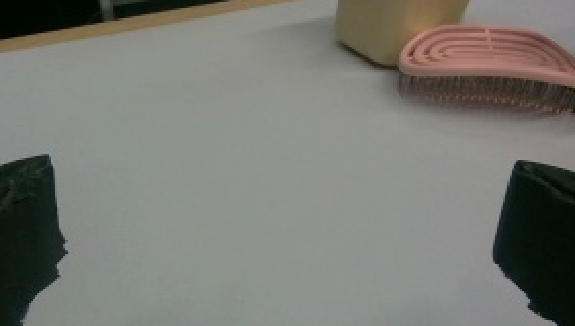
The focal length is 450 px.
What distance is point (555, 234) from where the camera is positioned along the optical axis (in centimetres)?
8.2

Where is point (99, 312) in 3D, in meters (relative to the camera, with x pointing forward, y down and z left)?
(0.176, 0.062, 0.078)

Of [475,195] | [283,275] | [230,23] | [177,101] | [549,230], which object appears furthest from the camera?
[230,23]

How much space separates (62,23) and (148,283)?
167.8 cm

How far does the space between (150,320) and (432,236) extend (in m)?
0.135

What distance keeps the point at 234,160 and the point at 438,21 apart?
202 millimetres

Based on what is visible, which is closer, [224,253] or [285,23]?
[224,253]

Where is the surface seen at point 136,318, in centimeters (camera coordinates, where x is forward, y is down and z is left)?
(17.5, 6.3, 6.2)

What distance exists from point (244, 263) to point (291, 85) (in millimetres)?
176

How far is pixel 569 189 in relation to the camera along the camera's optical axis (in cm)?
8.1

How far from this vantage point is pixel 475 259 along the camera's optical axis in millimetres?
212

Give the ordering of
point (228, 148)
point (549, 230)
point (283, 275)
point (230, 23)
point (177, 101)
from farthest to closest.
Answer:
point (230, 23)
point (177, 101)
point (228, 148)
point (283, 275)
point (549, 230)

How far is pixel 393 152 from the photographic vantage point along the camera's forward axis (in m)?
0.276

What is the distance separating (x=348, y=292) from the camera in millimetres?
193

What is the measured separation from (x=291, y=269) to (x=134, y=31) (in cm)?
32.1

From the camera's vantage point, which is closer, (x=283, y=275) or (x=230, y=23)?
(x=283, y=275)

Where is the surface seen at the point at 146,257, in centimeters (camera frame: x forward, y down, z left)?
(20.1, 4.4, 6.6)

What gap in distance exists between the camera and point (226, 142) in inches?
10.89

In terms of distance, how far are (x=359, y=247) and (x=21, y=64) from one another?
12.68 inches

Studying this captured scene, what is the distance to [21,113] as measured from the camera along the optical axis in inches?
11.62

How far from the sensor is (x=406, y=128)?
0.976 feet

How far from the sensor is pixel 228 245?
20.9 cm
